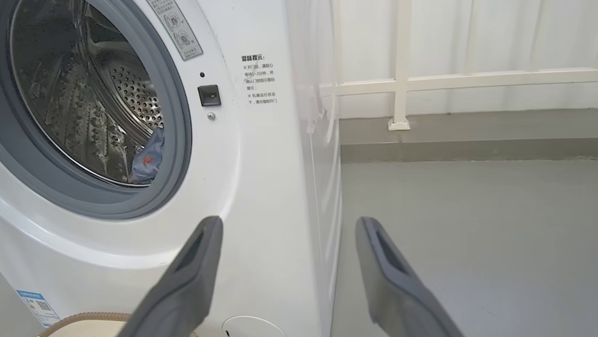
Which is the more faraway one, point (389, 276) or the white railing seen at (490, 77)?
The white railing seen at (490, 77)
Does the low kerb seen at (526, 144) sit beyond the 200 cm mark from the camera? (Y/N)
N
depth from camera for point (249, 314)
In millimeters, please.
463 mm
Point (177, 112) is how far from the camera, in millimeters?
347 mm
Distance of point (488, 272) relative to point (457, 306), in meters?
0.117 m
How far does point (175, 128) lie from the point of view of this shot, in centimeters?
35.7 cm
